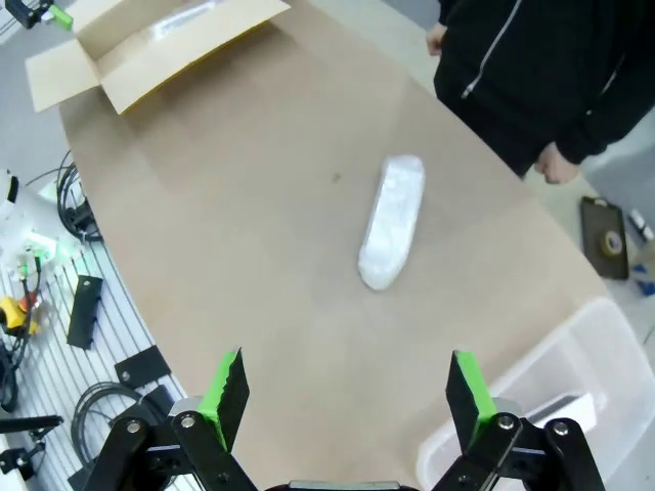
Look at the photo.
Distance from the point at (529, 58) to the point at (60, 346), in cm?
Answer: 104.1
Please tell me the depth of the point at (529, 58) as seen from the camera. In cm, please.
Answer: 48.5
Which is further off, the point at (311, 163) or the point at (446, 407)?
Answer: point at (311, 163)
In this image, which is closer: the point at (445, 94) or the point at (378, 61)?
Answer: point at (378, 61)
